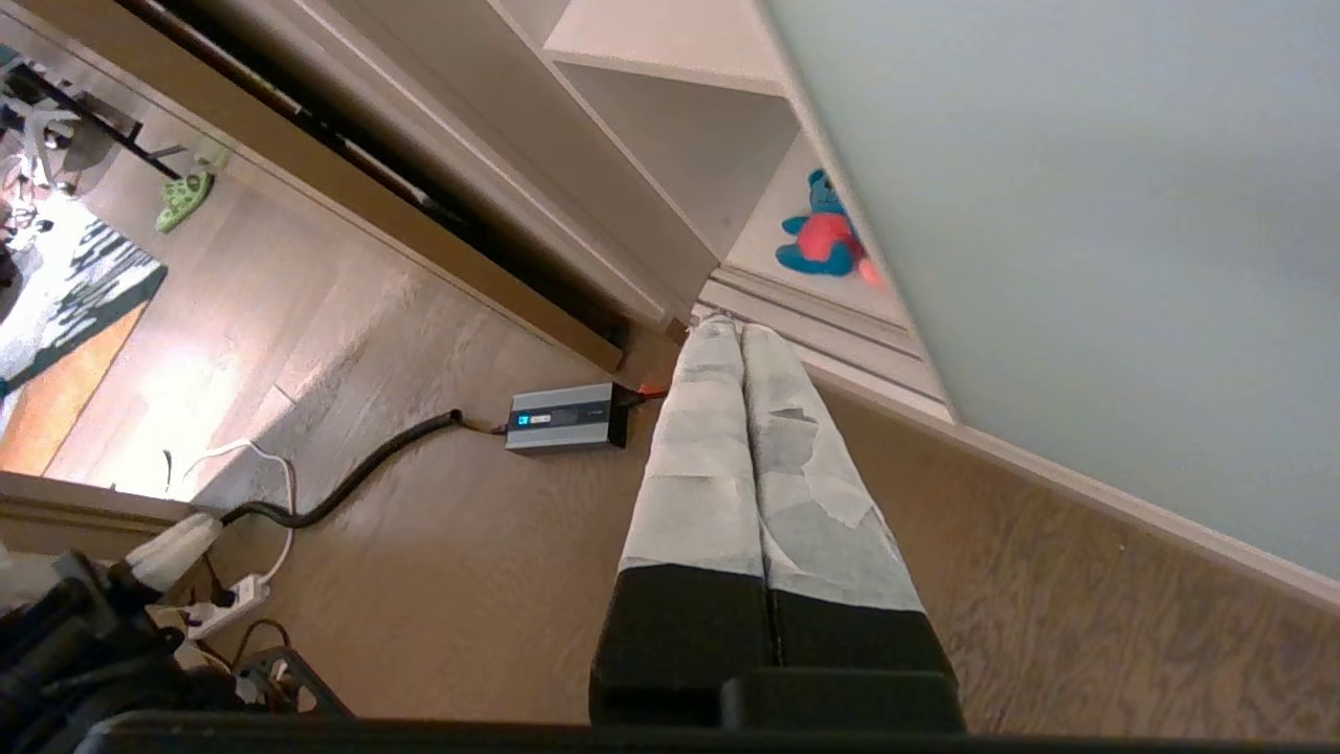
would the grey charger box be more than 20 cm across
nope
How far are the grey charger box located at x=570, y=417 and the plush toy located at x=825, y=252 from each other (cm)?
51.7
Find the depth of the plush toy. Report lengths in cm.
92.0
